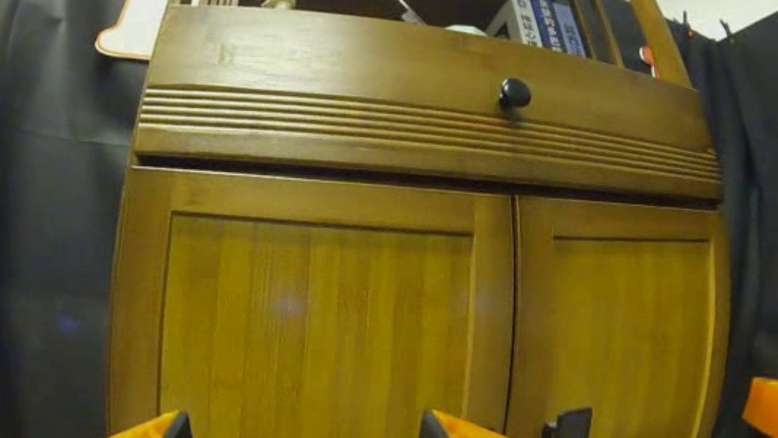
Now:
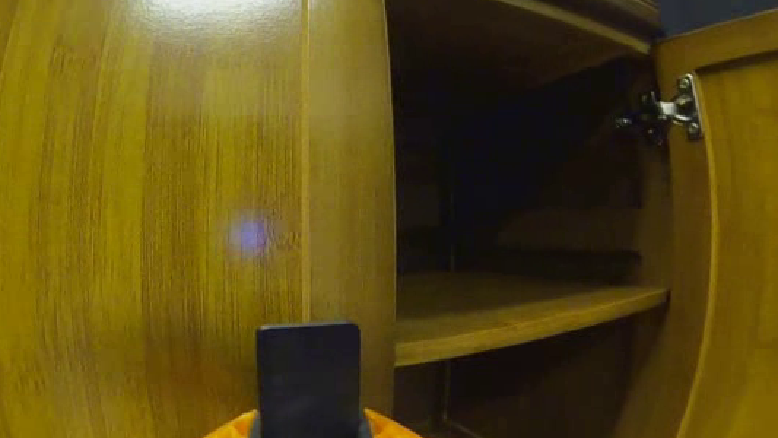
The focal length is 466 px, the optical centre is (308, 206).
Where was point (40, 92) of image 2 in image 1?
[332, 319]
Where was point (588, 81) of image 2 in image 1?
hidden
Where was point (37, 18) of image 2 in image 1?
[323, 269]
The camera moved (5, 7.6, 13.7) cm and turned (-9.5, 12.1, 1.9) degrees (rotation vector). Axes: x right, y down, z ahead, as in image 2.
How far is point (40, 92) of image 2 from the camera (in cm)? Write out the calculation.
Match in image 1: (332, 319)
Lens distortion: too large to triangulate
Depth ≈ 13.8 cm
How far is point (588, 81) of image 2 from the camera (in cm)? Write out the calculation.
Match in image 1: hidden, so can't triangulate
Depth ≈ 34.5 cm
